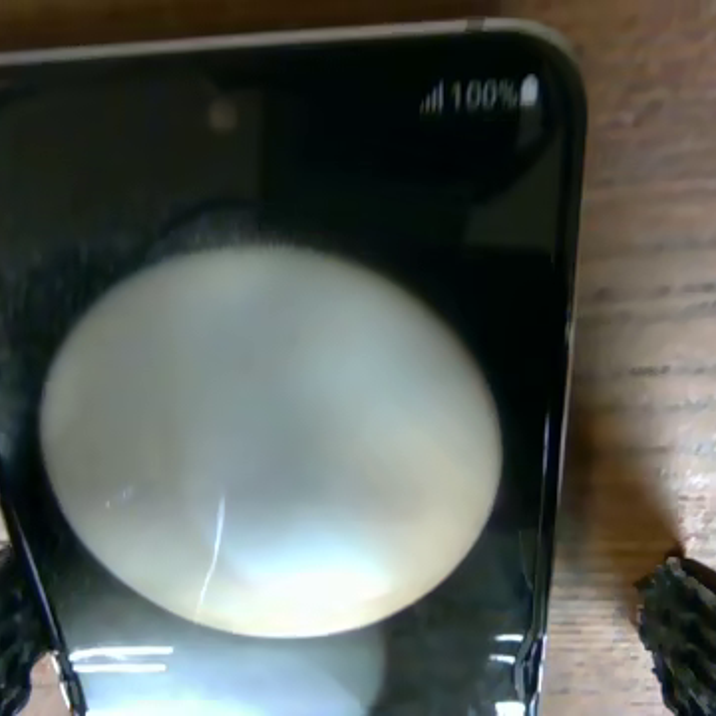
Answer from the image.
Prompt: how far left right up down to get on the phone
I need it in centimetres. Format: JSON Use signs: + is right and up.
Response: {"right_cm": 0.1, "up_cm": 6.3}

